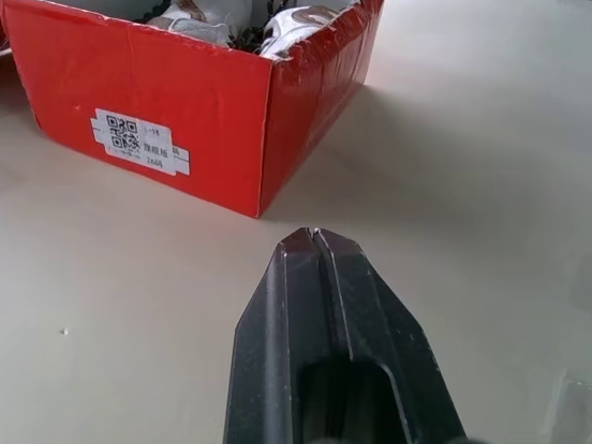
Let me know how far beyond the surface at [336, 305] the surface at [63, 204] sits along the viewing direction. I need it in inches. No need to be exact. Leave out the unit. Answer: 5
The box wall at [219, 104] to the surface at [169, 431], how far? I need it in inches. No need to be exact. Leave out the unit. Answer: 5
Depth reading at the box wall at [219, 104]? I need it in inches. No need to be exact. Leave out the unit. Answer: 6
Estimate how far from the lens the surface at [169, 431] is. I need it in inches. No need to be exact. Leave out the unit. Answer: 5
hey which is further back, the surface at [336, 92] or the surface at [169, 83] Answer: surface at [336, 92]
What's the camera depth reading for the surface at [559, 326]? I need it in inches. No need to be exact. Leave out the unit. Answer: 7
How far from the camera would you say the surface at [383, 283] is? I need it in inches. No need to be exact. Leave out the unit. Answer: 3
